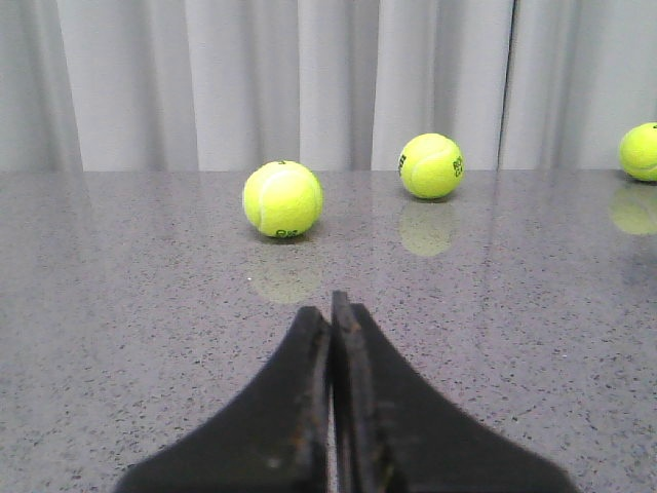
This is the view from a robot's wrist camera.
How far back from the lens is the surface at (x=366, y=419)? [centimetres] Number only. 7.6
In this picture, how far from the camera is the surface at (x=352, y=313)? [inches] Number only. 4.4
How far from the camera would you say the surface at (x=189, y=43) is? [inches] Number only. 25.1
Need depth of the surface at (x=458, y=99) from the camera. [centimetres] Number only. 65.1
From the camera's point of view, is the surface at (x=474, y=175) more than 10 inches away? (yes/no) Yes
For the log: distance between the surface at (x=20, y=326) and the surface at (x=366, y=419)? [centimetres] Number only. 32.8
